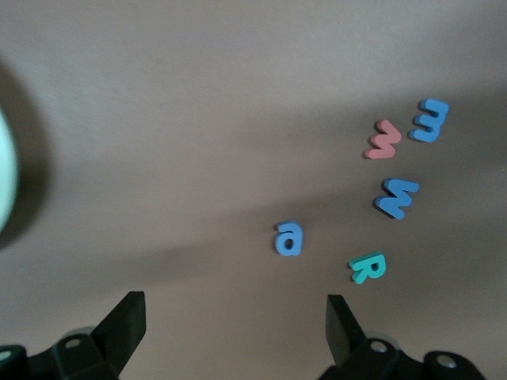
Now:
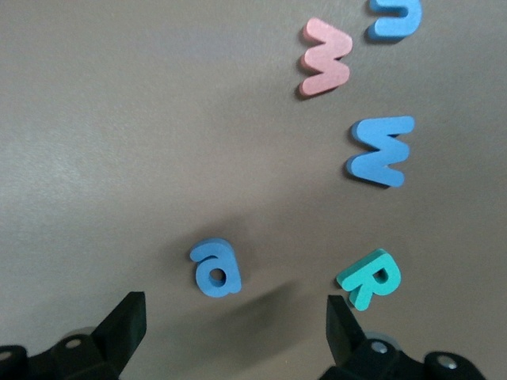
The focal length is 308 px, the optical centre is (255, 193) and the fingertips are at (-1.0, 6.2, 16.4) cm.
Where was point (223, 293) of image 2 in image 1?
[289, 254]
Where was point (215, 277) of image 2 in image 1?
[287, 243]
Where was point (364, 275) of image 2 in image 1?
[365, 263]
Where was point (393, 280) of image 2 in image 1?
[380, 271]
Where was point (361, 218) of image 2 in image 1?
[373, 231]
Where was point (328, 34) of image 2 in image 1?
[390, 129]
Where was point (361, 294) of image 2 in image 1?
[361, 274]
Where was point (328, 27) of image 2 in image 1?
[391, 126]
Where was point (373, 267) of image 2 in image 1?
[372, 260]
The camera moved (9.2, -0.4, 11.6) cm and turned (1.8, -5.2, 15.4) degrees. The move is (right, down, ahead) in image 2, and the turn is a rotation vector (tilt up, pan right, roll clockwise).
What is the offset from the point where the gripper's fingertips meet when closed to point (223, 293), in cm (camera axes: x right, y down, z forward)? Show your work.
In image 1: (289, 254)
Lens distortion: small
Without the rotation = (289, 254) rotated by (-1.8, 5.2, -15.4) degrees = (334, 250)
Disparity in x = 334 - 223 = 111 px
Pixels from centre = 334 - 255 = 79 px
Depth = (focal length · move right - pixels from centre · move ahead) / disparity = (308 · 9.2 - 79 · 11.6) / 111 = (2833.6 - 916.4) / 111 = 1917.2 / 111 = 17.3 cm
Right of the camera = (x - centre x) · depth / focal length = (223 - 255) · 17.3 / 308 = -1.8 cm
Down from the camera = (y - centre y) · depth / focal length = (293 - 193) · 17.3 / 308 = 5.6 cm
Offset = (right, down, depth) - fingertips = (-1.8, 5.6, 17.3) - (-1.0, 6.2, 16.4) = (-0.8, -0.6, 0.9) cm
Would the fingertips close on that exact spot? maybe
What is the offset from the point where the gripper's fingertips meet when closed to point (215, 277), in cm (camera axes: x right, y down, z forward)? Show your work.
In image 1: (287, 243)
Lens distortion: small
Without the rotation = (287, 243) rotated by (-1.8, 5.2, -15.4) degrees = (329, 239)
Disparity in x = 329 - 215 = 114 px
Pixels from centre = 329 - 255 = 74 px
Depth = (focal length · move right - pixels from centre · move ahead) / disparity = (308 · 9.2 - 74 · 11.6) / 114 = (2833.6 - 858.4) / 114 = 1975.2 / 114 = 17.3 cm
Right of the camera = (x - centre x) · depth / focal length = (215 - 255) · 17.3 / 308 = -2.2 cm
Down from the camera = (y - centre y) · depth / focal length = (277 - 193) · 17.3 / 308 = 4.7 cm
Offset = (right, down, depth) - fingertips = (-2.2, 4.7, 17.3) - (-1.0, 6.2, 16.4) = (-1.2, -1.5, 0.9) cm
Would the fingertips close on that exact spot? maybe
